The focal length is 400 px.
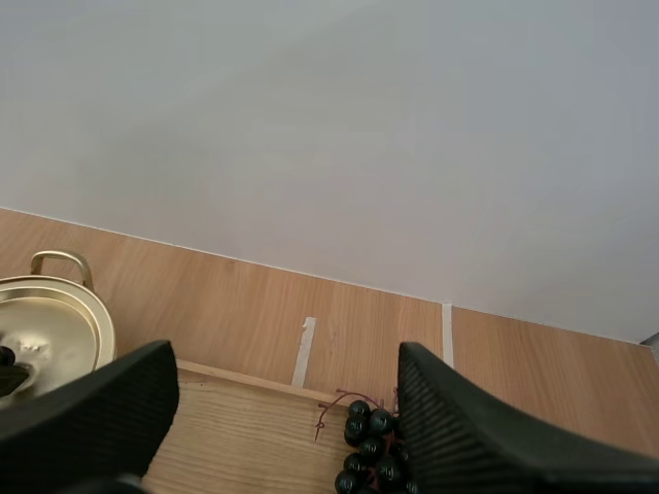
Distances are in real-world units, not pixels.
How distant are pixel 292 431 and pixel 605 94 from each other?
377mm

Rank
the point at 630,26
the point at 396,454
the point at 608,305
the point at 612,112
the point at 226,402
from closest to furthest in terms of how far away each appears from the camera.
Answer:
the point at 630,26, the point at 612,112, the point at 396,454, the point at 226,402, the point at 608,305

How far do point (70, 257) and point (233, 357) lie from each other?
183mm

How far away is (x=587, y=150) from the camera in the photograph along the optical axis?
315mm

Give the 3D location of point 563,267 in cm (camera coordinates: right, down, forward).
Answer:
(24.6, 1.7, 42.1)

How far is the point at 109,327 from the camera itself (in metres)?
0.344

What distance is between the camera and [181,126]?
357 mm

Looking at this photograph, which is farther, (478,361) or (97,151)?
(478,361)

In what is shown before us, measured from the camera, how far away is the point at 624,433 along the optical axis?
1.410 ft

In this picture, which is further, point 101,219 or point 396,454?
point 101,219

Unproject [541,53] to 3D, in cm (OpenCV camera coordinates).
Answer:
(14.0, -13.3, 26.5)

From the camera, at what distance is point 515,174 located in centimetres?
34.2

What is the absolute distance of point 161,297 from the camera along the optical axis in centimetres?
45.4

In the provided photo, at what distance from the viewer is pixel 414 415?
99mm

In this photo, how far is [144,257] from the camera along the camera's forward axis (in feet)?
1.590

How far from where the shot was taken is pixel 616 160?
316mm

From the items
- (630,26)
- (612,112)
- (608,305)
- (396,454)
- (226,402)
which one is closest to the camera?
(630,26)

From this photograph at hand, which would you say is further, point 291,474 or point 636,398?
point 636,398

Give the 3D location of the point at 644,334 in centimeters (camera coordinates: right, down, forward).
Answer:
(39.0, 10.5, 49.3)

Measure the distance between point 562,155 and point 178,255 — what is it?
0.423 m

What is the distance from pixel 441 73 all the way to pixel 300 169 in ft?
0.491

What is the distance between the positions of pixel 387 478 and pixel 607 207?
30.1 centimetres

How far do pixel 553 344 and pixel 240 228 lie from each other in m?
0.405
